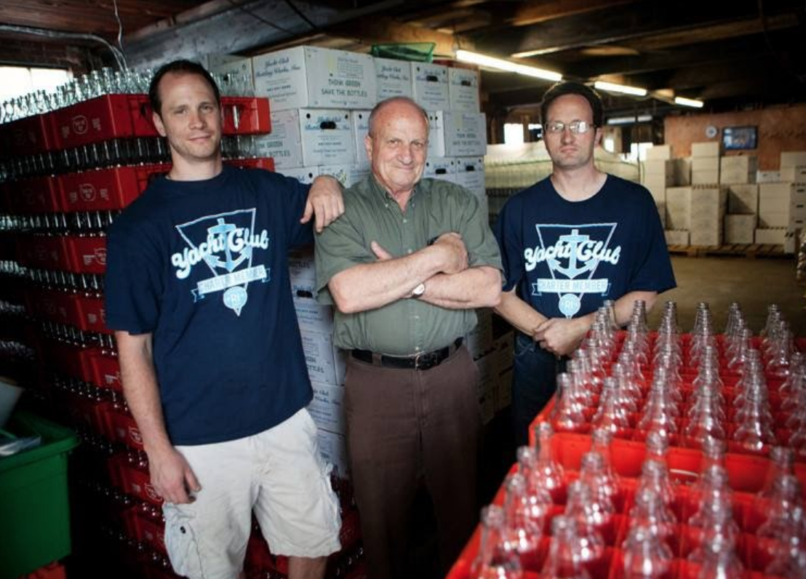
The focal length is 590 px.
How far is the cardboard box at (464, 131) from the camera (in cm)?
397.3
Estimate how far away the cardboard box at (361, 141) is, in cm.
318.6
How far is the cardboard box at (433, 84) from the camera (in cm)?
369.3
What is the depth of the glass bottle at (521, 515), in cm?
110.2
